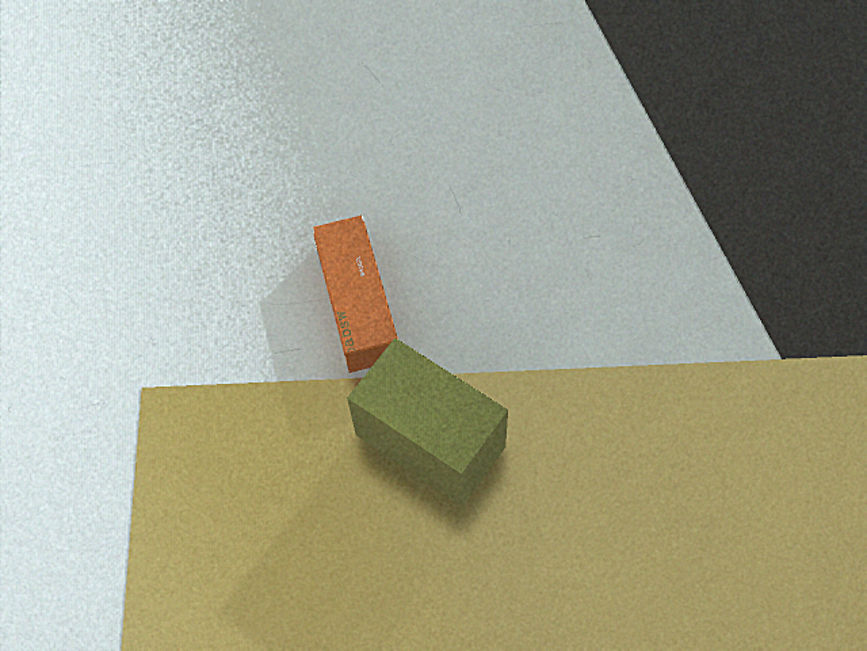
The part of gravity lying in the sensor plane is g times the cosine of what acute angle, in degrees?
approximately 63 degrees
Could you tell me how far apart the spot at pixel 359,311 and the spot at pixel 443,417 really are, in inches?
approximately 3 inches
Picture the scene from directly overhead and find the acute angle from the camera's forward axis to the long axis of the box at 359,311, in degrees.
approximately 12 degrees
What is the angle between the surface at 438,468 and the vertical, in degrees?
approximately 0 degrees
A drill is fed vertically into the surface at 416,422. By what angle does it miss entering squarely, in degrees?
approximately 0 degrees
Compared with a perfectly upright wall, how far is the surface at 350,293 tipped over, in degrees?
approximately 90 degrees
